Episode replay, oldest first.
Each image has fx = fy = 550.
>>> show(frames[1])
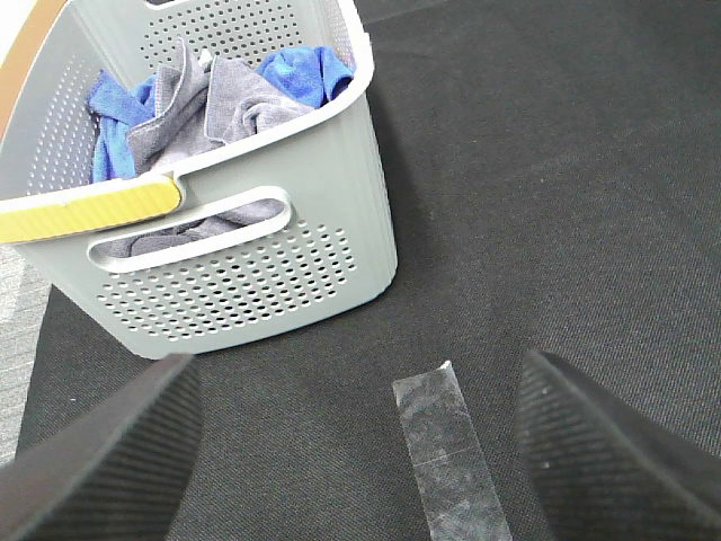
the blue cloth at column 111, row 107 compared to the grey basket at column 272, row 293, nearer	the grey basket
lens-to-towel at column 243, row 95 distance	47.5 cm
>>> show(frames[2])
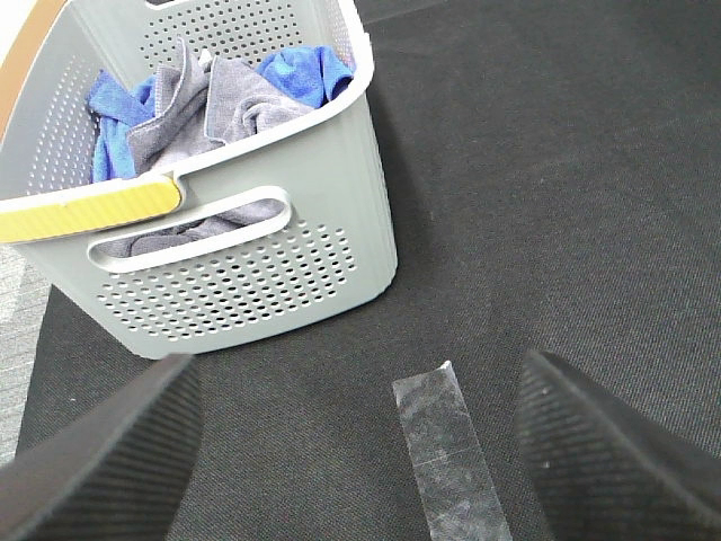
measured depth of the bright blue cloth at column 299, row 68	51.2 cm
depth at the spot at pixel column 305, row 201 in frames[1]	33.2 cm
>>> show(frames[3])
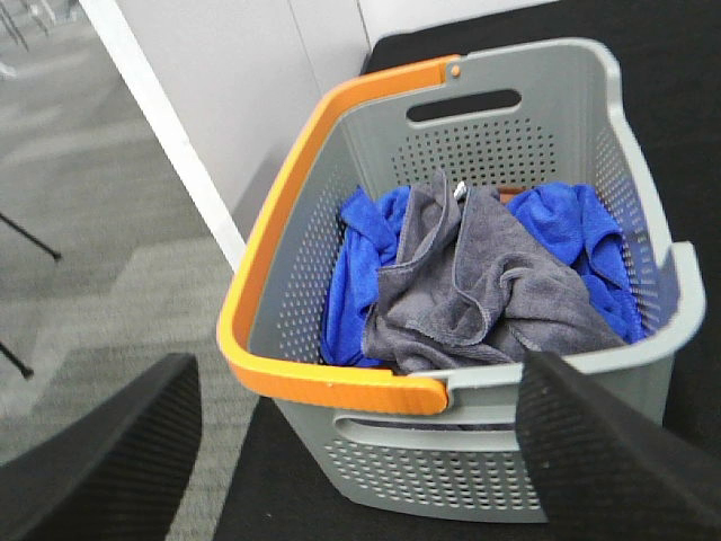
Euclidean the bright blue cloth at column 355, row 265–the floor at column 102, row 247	178.0 cm
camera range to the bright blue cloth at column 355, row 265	50.2 cm
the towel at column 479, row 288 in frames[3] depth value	39.9 cm
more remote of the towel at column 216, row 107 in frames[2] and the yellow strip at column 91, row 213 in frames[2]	the towel
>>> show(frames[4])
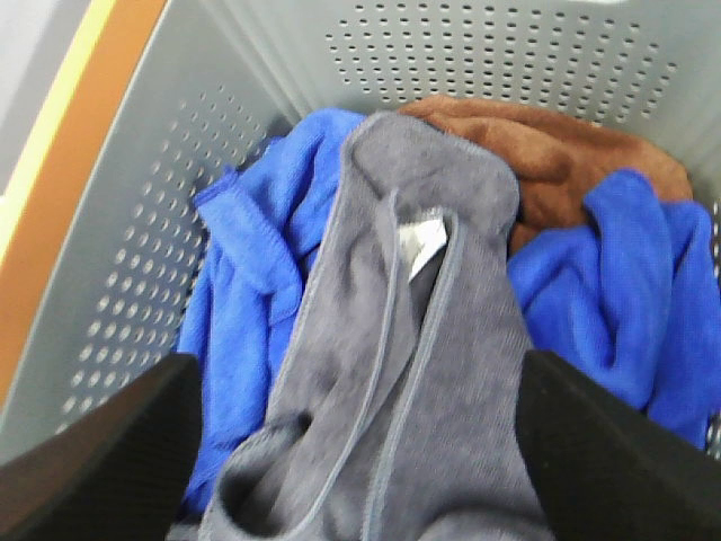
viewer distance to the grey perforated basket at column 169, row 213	25.8 cm
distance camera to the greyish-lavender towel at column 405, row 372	22.1 cm
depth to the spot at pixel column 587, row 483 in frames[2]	9.1 cm
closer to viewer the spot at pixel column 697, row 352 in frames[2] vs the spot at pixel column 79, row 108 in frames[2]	the spot at pixel column 697, row 352 in frames[2]
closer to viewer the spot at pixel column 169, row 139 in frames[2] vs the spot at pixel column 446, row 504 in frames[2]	the spot at pixel column 446, row 504 in frames[2]
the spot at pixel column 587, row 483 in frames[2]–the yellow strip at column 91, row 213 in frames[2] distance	27.8 cm
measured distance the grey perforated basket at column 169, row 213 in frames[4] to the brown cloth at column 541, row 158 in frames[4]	19.5 cm
